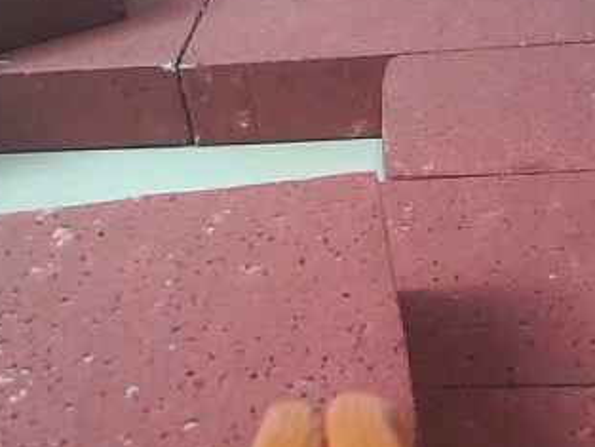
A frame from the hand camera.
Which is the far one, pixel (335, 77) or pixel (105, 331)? pixel (335, 77)
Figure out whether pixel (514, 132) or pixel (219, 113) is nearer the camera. pixel (514, 132)
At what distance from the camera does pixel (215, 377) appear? 235 millimetres
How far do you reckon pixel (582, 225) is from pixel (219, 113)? 233 millimetres
